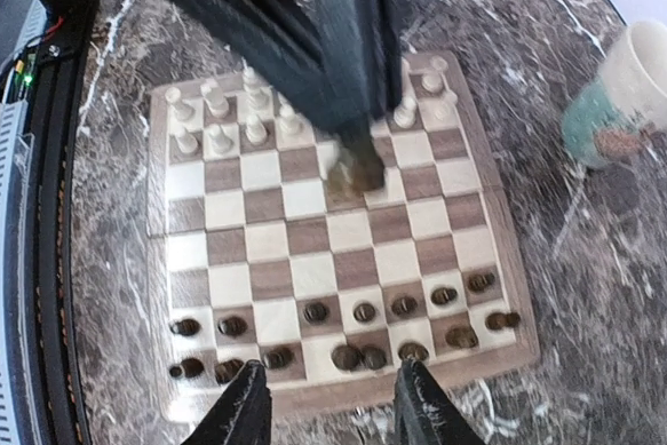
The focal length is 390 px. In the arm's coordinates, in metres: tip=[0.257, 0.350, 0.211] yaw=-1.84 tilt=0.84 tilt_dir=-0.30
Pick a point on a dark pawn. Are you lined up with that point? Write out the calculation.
Dark pawn: pixel (346, 356)
Spot straight below the gripper: (325, 351)
Offset right in the picture ~ 0.014 m
Offset up in the picture ~ -0.003 m
Picture right, in the arm's axes = (cos(yaw), sin(yaw)) = (cos(-1.84), sin(-1.84)) = (-0.266, -0.964)
Picture up, in the arm's axes = (-sin(yaw), cos(yaw)) = (0.964, -0.266)
Move = offset right * picture right + offset up * picture up = 0.014 * (-0.266, -0.964) + (-0.003) * (0.964, -0.266) = (-0.007, -0.013) m
New position = tip + move = (0.257, 0.350) + (-0.007, -0.013) = (0.250, 0.337) m
Length of the move = sqrt((-0.007)**2 + (-0.013)**2) = 0.015 m
Lined up (within 0.02 m)? 0.015 < 0.02, so yes
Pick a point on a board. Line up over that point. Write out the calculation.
Board: pixel (252, 241)
Spot straight below the gripper: (325, 351)
Offset right in the picture ~ -0.054 m
Offset up in the picture ~ 0.079 m
Picture right, in the arm's axes = (cos(yaw), sin(yaw)) = (cos(-1.84), sin(-1.84)) = (-0.266, -0.964)
Picture up, in the arm's axes = (-sin(yaw), cos(yaw)) = (0.964, -0.266)
Move = offset right * picture right + offset up * picture up = -0.054 * (-0.266, -0.964) + 0.079 * (0.964, -0.266) = (0.091, 0.031) m
New position = tip + move = (0.257, 0.350) + (0.091, 0.031) = (0.348, 0.381) m
Length of the move = sqrt(0.091**2 + 0.031**2) = 0.096 m
Lined up to begin with (within 0.02 m)? 0.096 >= 0.02, so no
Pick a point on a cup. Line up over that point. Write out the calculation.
Cup: pixel (648, 86)
Spot straight below the gripper: (325, 351)
Offset right in the picture ~ 0.232 m
Offset up in the picture ~ 0.158 m
Picture right, in the arm's axes = (cos(yaw), sin(yaw)) = (cos(-1.84), sin(-1.84)) = (-0.266, -0.964)
Picture up, in the arm's axes = (-sin(yaw), cos(yaw)) = (0.964, -0.266)
Move = offset right * picture right + offset up * picture up = 0.232 * (-0.266, -0.964) + 0.158 * (0.964, -0.266) = (0.091, -0.266) m
New position = tip + move = (0.257, 0.350) + (0.091, -0.266) = (0.348, 0.084) m
Length of the move = sqrt(0.091**2 + (-0.266)**2) = 0.281 m
Lined up to begin with (within 0.02 m)? 0.281 >= 0.02, so no
